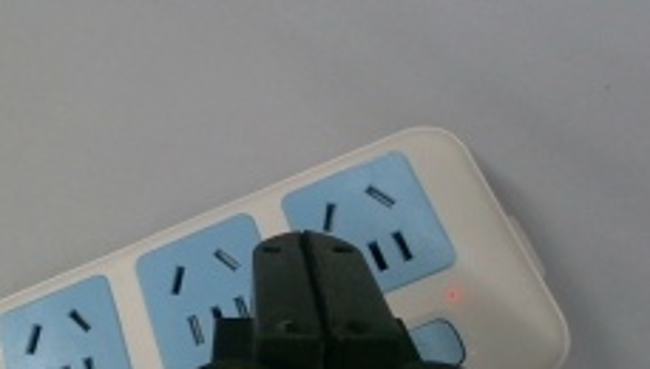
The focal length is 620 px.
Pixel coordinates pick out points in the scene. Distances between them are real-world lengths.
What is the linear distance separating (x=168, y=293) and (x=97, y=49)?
0.384ft

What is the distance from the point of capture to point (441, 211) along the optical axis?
0.153 meters

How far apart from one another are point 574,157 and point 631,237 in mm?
27

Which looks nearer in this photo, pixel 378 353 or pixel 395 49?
pixel 378 353

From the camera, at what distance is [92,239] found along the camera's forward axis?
0.193m

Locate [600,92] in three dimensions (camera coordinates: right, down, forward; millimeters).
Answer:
(79, -26, 194)

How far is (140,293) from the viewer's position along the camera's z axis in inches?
5.99

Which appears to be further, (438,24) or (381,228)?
(438,24)

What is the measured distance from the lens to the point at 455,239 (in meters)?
0.150

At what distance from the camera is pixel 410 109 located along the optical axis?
0.654ft

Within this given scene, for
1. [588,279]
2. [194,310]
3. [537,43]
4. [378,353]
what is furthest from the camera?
[537,43]

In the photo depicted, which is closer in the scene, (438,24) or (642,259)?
(642,259)

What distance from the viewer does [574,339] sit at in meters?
0.167

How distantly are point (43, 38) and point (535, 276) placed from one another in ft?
0.638

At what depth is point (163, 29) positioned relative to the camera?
225 millimetres

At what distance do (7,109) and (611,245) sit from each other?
0.205 m

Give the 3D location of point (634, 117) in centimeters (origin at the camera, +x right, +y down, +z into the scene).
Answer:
(8.6, -1.8, 19.0)

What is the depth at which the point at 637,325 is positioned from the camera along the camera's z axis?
167 millimetres

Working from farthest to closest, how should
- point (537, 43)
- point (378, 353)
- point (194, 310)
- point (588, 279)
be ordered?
point (537, 43)
point (588, 279)
point (194, 310)
point (378, 353)

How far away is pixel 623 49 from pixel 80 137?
175 mm

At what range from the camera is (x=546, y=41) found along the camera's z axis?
203mm

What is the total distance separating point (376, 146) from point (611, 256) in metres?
0.070

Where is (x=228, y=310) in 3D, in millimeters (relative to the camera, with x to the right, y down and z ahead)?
(-24, 31, 148)
